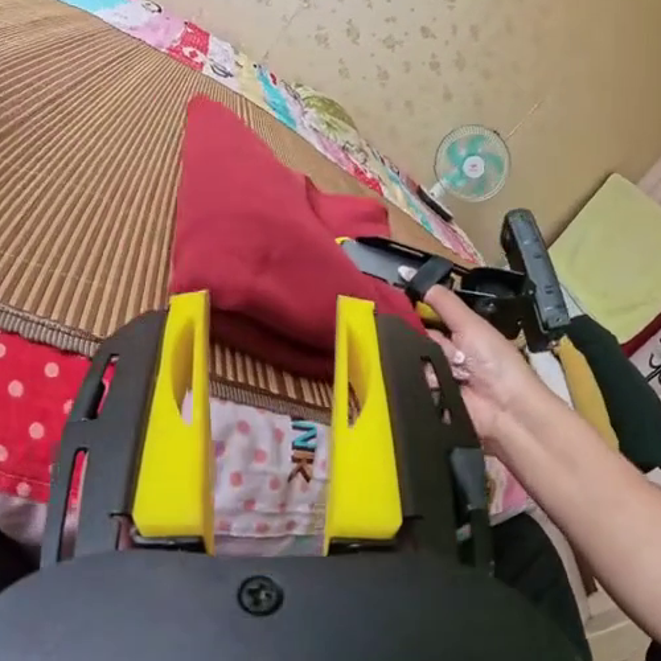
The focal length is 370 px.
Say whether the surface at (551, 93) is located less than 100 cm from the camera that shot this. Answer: No.
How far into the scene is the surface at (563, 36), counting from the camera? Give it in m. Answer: 1.680 m.
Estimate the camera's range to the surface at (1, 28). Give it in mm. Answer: 345 mm.
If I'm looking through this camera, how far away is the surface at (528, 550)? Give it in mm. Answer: 569 mm.
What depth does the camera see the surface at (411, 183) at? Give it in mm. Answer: 2255 mm.
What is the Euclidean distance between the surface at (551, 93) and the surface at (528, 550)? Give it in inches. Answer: 106.1 in.
